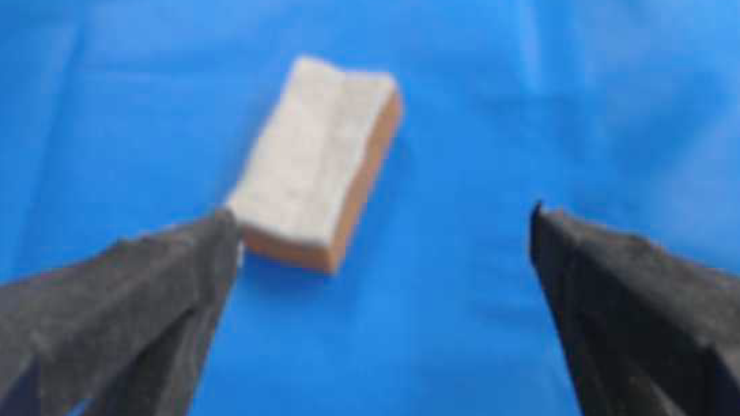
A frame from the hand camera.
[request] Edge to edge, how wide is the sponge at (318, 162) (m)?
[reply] 0.062
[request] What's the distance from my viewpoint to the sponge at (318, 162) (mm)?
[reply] 417
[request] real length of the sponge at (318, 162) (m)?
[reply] 0.106
